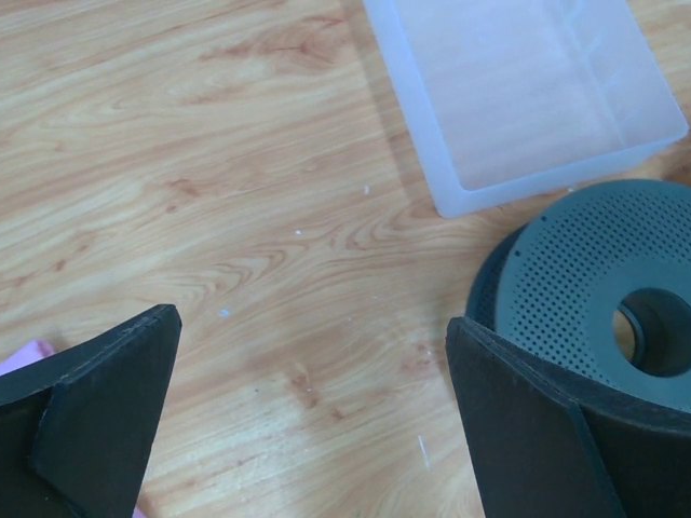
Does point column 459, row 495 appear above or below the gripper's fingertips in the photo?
Point column 459, row 495 appears below the gripper's fingertips in the photo.
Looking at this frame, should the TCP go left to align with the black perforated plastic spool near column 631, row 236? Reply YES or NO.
NO
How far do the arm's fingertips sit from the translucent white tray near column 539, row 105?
Estimated at 13.4 inches.
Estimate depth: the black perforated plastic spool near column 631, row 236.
It's roughly 11.6 inches from the lens.
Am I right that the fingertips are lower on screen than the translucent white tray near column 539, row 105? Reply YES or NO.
YES.
